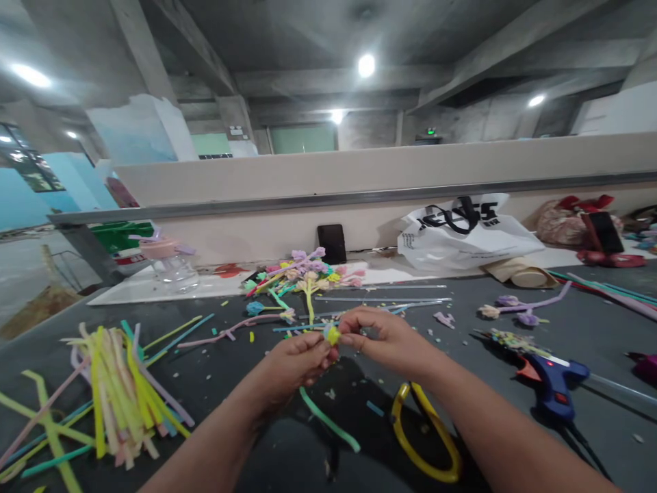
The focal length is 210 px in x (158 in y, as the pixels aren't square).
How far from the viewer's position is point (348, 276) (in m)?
0.563

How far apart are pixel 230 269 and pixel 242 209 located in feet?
0.932

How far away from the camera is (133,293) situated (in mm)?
599

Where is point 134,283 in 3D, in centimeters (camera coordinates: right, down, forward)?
(-59.2, 15.0, 64.5)

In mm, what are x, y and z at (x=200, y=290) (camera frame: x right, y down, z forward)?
(-352, 160, 583)

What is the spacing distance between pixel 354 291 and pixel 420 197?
390mm

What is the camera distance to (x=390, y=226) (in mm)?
696

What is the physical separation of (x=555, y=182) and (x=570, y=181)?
50 millimetres

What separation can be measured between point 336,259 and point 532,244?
52.0 centimetres

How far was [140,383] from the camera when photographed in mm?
305

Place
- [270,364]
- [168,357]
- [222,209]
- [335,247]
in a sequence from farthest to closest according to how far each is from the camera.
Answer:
[335,247] → [222,209] → [168,357] → [270,364]

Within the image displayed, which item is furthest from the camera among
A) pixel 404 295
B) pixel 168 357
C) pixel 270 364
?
pixel 404 295

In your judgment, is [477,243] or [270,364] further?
[477,243]

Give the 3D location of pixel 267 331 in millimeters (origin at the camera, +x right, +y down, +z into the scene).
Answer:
(-117, 219, 411)

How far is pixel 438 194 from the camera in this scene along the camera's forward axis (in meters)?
0.608

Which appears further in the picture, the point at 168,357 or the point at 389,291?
the point at 389,291

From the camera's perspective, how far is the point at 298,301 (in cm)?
50.0

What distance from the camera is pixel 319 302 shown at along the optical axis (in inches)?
19.22

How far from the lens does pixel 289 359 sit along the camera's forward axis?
22.9 centimetres

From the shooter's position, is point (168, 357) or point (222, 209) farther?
point (222, 209)

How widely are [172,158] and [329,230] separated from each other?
6.470 feet

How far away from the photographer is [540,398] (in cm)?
25.8

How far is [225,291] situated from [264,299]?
0.424 feet
